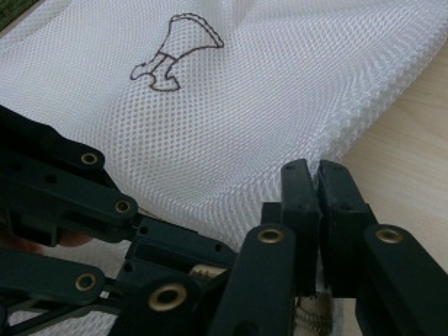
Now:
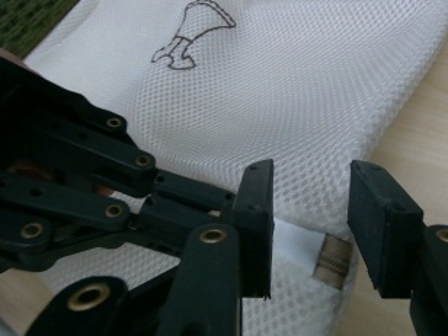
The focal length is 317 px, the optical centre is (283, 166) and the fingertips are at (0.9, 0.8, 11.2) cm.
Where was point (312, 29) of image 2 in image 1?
[301, 49]
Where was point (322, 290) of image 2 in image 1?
out of view
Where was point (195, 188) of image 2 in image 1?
[182, 239]
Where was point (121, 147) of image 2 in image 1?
[98, 191]
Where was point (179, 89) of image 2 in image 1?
[162, 113]
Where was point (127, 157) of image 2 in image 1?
[105, 204]
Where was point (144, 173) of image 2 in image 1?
[125, 221]
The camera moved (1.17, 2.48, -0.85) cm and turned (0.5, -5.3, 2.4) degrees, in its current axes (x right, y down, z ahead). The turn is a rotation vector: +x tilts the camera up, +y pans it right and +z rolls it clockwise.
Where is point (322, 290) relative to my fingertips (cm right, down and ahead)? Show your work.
Same point in image 1: out of view, so can't triangulate
Depth ≈ 10.0 cm
Right of the camera = (x - centre x) · depth / focal length = (322 - 283) · 10.0 / 317 = 1.2 cm
Down from the camera = (y - centre y) · depth / focal length = (290 - 166) · 10.0 / 317 = 3.9 cm
Offset = (right, down, depth) - fingertips = (1.2, 3.9, 10.0) - (0.9, 0.8, 11.2) = (0.3, 3.1, -1.2) cm
Between the fingers? no
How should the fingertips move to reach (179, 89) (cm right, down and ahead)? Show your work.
Same point in image 1: (162, 113)
Lens distortion: small
Without the rotation = (162, 113) rotated by (-0.5, 5.3, -2.4) degrees = (193, 122)
Parallax in y = 122 - 89 = 33 px
Pixels from centre = 122 - 166 = -44 px
Depth = (focal length · move down - pixels from centre · move ahead) / parallax = (317 · 2.48 - (-44) · (-0.85)) / 33 = (786.16 - 37.4) / 33 = 748.76 / 33 = 22.7 cm
Right of the camera = (x - centre x) · depth / focal length = (179 - 283) · 22.7 / 317 = -7.4 cm
Down from the camera = (y - centre y) · depth / focal length = (89 - 166) · 22.7 / 317 = -5.5 cm
Offset = (right, down, depth) - fingertips = (-7.4, -5.5, 22.7) - (0.9, 0.8, 11.2) = (-8.3, -6.3, 11.5) cm
Between the fingers? no
